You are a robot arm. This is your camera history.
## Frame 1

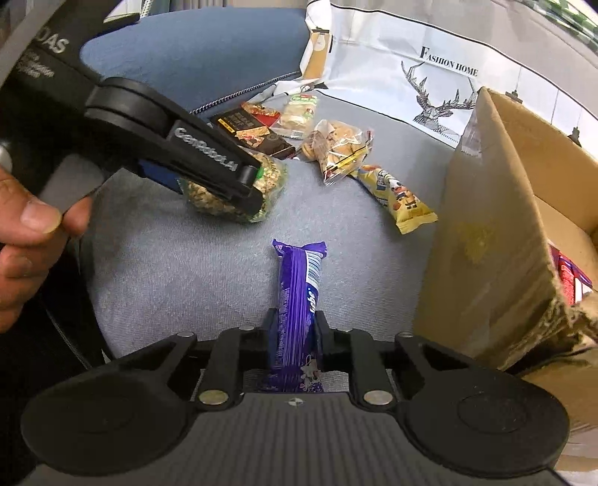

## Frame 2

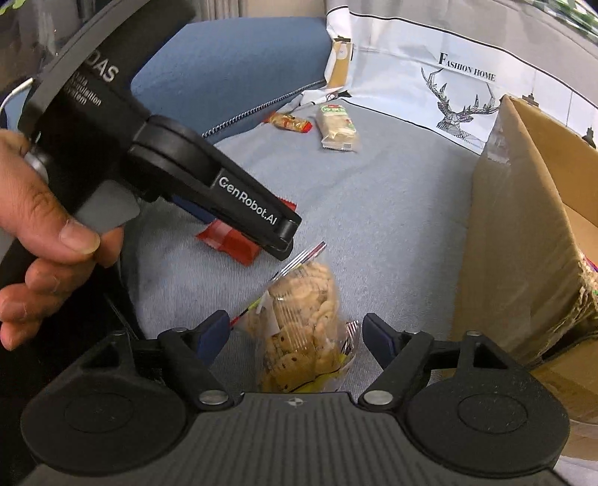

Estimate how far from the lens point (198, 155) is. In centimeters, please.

About 9.9 cm

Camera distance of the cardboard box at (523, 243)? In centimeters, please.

About 11.2 cm

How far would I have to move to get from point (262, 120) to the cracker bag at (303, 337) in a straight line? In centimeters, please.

About 36.2 cm

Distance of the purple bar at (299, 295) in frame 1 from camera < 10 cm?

Nope

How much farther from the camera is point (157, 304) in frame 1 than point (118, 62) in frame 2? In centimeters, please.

10.8 cm

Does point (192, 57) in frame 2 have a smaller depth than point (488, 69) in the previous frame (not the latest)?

Yep

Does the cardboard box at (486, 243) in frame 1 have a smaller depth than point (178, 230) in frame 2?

Yep

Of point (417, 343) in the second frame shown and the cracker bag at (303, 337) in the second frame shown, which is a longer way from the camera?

The cracker bag at (303, 337) in the second frame shown

